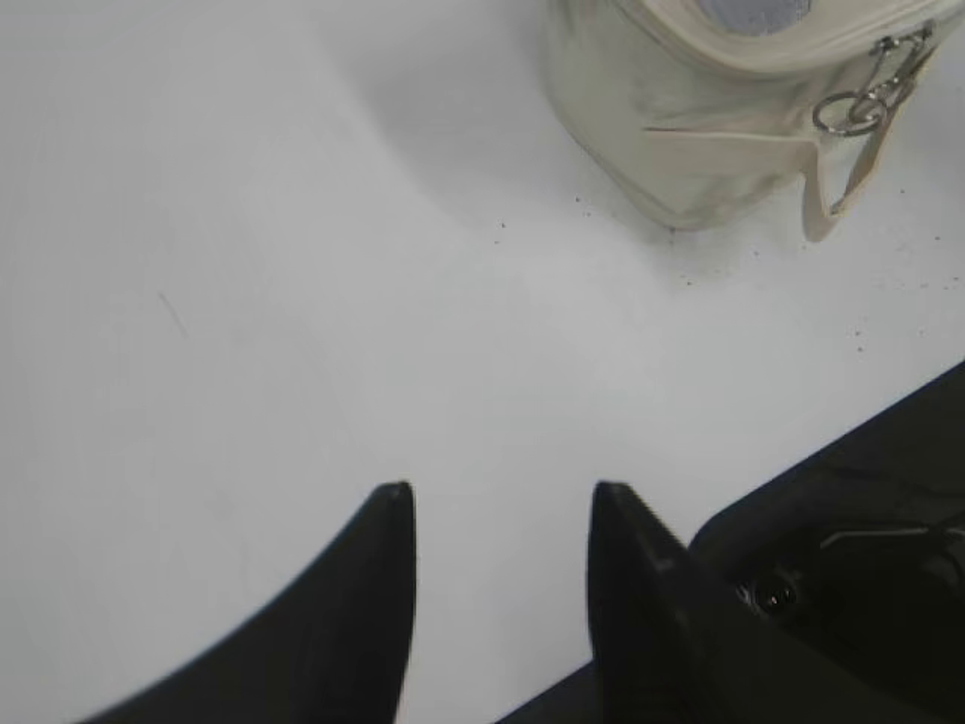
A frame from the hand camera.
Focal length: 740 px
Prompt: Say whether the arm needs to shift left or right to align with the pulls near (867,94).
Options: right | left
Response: right

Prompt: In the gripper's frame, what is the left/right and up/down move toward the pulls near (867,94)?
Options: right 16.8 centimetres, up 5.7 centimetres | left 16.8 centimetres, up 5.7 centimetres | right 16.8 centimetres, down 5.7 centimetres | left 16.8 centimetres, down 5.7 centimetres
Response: right 16.8 centimetres, up 5.7 centimetres

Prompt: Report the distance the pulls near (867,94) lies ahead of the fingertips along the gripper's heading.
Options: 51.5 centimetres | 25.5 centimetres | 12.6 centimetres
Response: 25.5 centimetres

